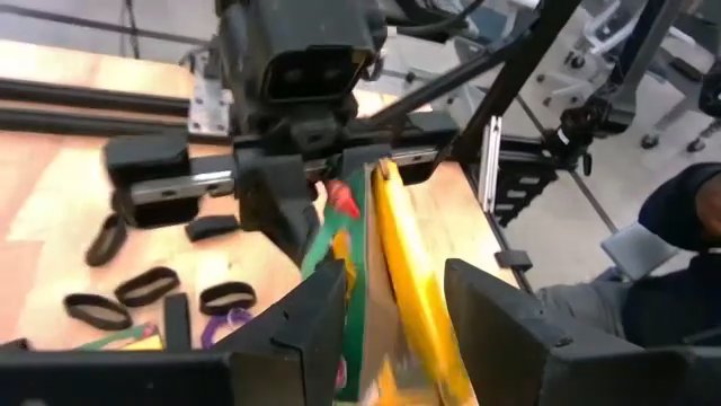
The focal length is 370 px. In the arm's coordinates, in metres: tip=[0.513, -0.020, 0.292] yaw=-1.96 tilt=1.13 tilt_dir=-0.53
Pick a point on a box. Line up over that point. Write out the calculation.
Box: pixel (394, 248)
Spot straight below the gripper: (397, 270)
Error right in the image ≈ -0.003 m
Error up in the image ≈ 0.004 m
Image right, in the arm's axes = (cos(yaw), sin(yaw)) = (cos(-1.96), sin(-1.96)) = (-0.379, -0.925)
Image up, in the arm's axes = (-sin(yaw), cos(yaw)) = (0.925, -0.379)
Move = error right * image right + error up * image up = -0.003 * (-0.379, -0.925) + 0.004 * (0.925, -0.379) = (0.005, 0.001) m
Target = tip + move = (0.513, -0.020) + (0.005, 0.001) = (0.518, -0.019) m
Distance to move = sqrt(0.005^2 + 0.001^2) = 0.005 m
Lined up to begin with (within 0.02 m)? 0.005 < 0.02, so yes
